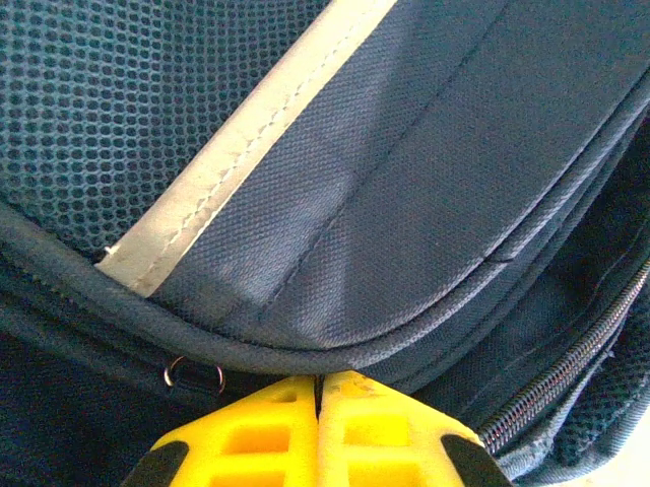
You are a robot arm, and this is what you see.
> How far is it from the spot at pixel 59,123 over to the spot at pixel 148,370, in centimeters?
5.0
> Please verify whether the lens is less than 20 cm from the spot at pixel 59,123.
yes
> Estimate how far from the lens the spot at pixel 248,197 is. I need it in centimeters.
7.7
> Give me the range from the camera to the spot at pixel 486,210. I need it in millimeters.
94
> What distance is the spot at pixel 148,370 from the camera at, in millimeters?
83
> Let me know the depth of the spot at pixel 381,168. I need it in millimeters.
91
